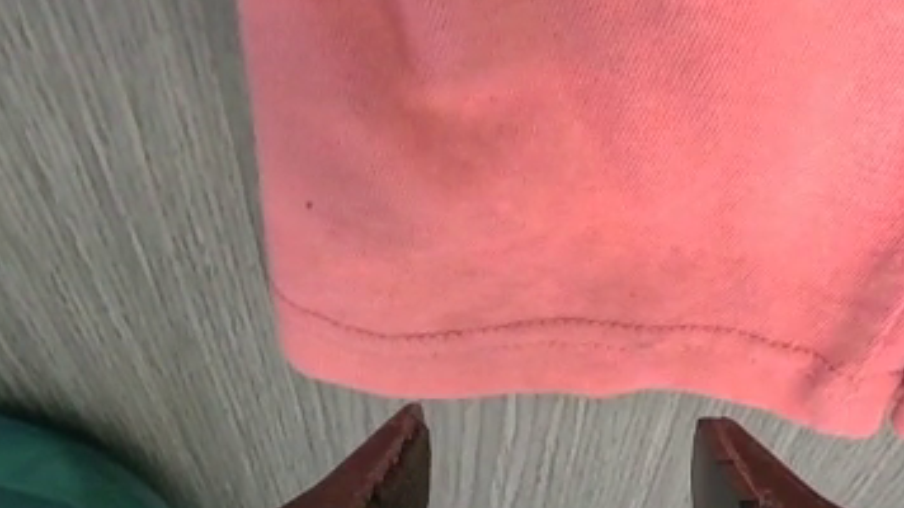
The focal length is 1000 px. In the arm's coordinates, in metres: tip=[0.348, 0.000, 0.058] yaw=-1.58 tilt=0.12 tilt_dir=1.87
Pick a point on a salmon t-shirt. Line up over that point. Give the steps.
Salmon t-shirt: at (834, 57)
Spot straight below the gripper: (598, 215)
Error right in the picture ≈ 0.034 m
Error up in the picture ≈ 0.037 m
Picture right, in the arm's axes = (cos(yaw), sin(yaw)) = (cos(-1.58), sin(-1.58)) = (-0.009, -1.000)
Picture up, in the arm's axes = (-sin(yaw), cos(yaw)) = (1.000, -0.009)
Move = error right × picture right + error up × picture up = 0.034 × (-0.009, -1.000) + 0.037 × (1.000, -0.009) = (0.037, -0.034) m
Target = tip + move = (0.348, 0.000) + (0.037, -0.034) = (0.385, -0.034) m
Distance to move = √(0.037² + (-0.034)²) = 0.050 m
Lined up already (within 0.02 m)? 0.050 ≥ 0.02, so no
